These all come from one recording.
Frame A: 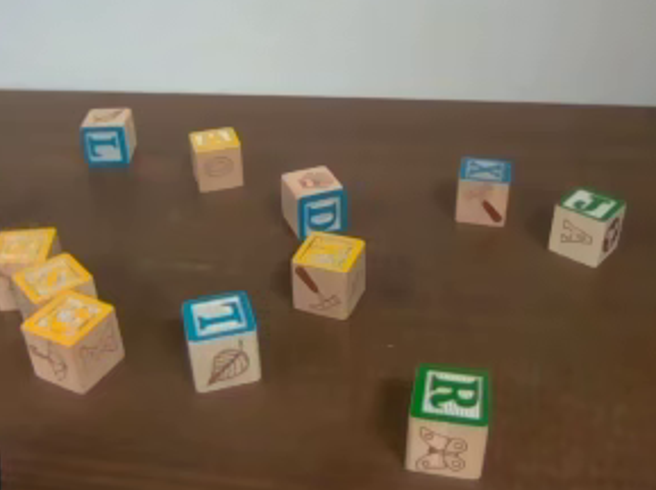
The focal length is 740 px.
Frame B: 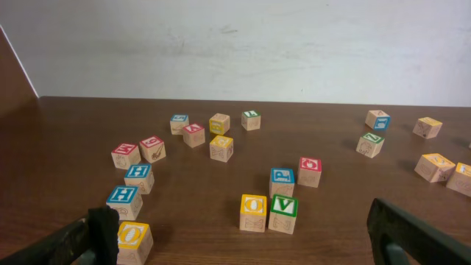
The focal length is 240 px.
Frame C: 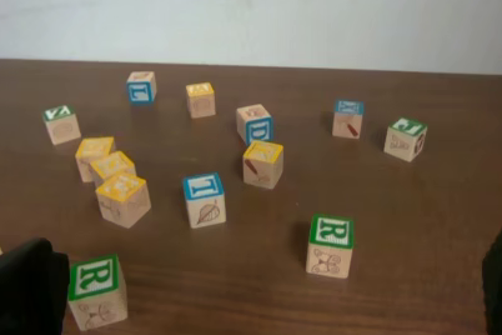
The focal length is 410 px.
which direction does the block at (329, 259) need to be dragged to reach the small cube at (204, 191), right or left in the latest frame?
left

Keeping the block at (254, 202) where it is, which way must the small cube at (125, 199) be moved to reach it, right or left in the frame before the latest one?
right

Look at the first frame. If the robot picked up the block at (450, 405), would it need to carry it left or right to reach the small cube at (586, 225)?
right

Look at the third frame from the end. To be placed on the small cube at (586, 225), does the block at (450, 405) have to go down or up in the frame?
up

